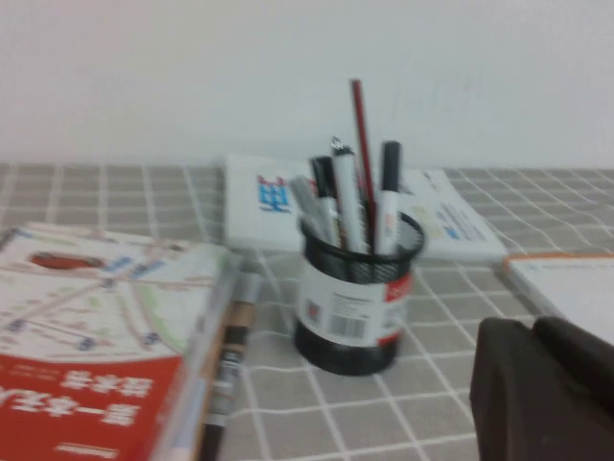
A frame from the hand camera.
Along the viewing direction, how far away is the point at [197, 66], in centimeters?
About 69.9 centimeters.
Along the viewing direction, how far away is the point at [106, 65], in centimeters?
About 67.8 centimeters.
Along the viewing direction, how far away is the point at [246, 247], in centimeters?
About 57.4 centimeters.
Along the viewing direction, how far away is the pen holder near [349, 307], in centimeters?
About 39.9 centimeters.
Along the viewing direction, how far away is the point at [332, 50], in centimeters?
About 72.1 centimeters.
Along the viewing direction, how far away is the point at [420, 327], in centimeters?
About 48.4 centimeters.
